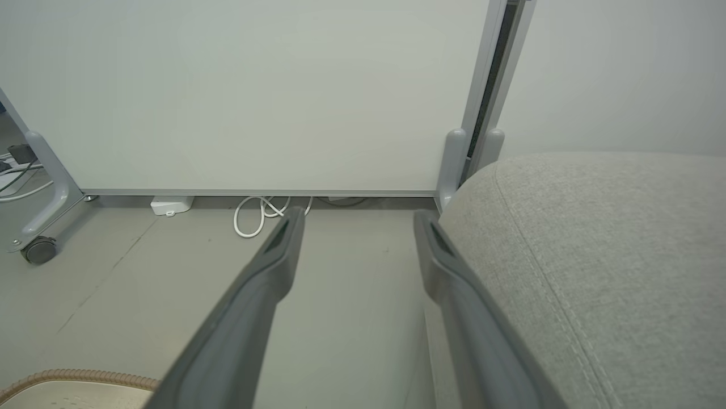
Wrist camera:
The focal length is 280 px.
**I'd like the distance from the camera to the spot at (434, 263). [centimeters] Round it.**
Approximately 8 centimeters

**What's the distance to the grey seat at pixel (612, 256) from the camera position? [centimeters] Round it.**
Approximately 18 centimeters

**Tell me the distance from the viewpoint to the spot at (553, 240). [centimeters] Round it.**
Approximately 20 centimeters

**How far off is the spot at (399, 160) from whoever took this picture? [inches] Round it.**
Approximately 25 inches

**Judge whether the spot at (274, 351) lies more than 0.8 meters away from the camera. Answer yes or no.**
No

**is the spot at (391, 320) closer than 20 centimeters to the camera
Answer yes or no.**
No

